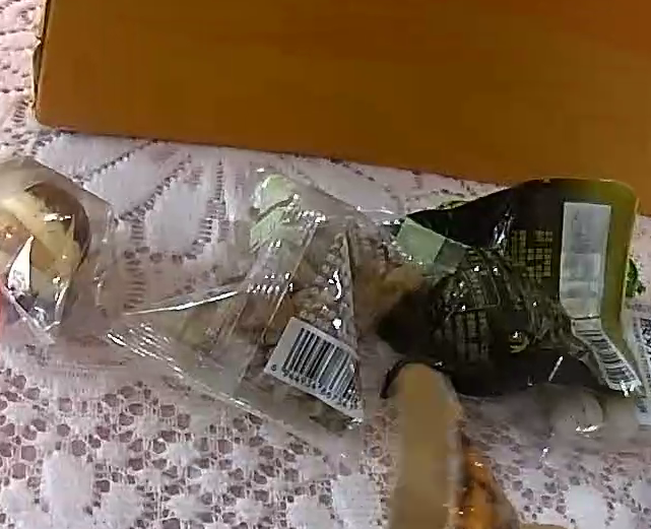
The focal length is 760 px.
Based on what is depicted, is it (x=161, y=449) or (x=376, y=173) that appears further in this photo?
(x=376, y=173)

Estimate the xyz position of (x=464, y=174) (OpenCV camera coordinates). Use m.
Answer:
(0.056, -0.038, 0.308)

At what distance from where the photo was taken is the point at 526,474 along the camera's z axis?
0.747 feet

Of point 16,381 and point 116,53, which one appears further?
point 116,53

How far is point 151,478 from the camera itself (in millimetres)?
189

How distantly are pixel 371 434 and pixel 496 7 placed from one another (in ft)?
0.486

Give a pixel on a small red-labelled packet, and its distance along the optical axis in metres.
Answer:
(3, 250), 0.192 metres

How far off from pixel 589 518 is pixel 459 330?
77 millimetres

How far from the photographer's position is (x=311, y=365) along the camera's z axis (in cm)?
20.4

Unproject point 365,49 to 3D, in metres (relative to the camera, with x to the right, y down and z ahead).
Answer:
(0.011, -0.076, 0.259)

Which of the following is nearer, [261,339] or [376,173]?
[261,339]

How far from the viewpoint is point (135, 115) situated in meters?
0.261

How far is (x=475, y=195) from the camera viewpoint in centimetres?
30.7

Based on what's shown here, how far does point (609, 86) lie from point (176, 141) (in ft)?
0.537

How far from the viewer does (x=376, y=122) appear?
0.284 metres

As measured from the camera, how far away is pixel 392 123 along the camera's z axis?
0.936 feet

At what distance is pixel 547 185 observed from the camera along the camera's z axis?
0.814 ft

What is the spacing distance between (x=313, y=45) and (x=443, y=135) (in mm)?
68
